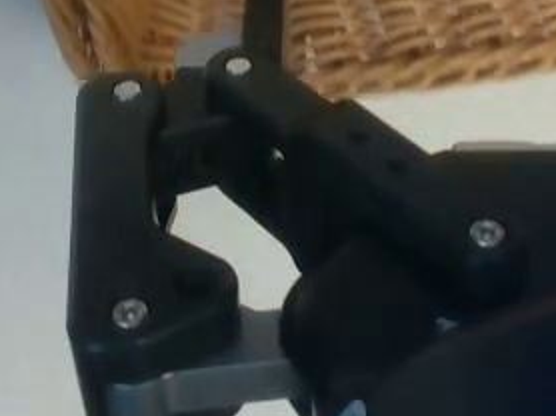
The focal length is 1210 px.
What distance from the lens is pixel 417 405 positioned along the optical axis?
11.9cm

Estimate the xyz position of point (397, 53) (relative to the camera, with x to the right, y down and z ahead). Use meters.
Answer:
(0.036, -0.047, 0.364)

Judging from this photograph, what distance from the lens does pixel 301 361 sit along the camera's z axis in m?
0.141

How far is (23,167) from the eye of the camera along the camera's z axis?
1.498 feet

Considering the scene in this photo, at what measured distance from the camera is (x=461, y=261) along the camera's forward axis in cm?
13.2

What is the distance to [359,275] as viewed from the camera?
143mm

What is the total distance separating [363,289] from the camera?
141mm

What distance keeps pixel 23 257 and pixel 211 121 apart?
1.073ft

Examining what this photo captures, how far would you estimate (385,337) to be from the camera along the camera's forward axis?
0.441 ft

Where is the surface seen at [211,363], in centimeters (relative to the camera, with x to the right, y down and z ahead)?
(-0.8, 1.9, 14.9)

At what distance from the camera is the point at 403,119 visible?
46.3cm

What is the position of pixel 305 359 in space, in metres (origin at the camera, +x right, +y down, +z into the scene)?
(0.003, 0.017, 0.139)

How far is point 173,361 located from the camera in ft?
0.481
